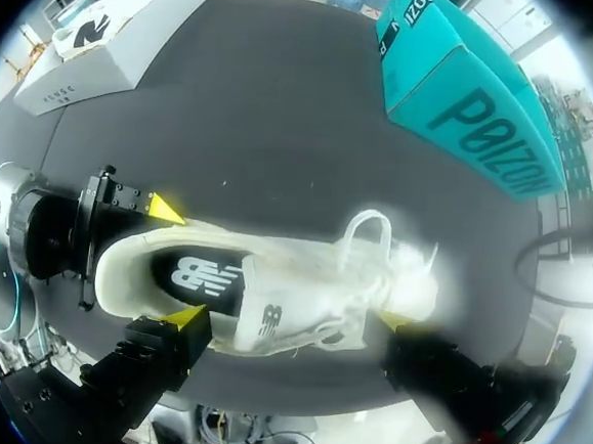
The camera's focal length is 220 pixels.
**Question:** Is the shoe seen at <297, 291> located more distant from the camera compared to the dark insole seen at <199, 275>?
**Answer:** No.

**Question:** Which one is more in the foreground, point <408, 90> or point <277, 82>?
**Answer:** Point <408, 90>.

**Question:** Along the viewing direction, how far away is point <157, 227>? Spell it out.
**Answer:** Nineteen centimetres.

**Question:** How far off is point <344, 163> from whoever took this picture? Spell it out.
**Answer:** Twenty-three centimetres.

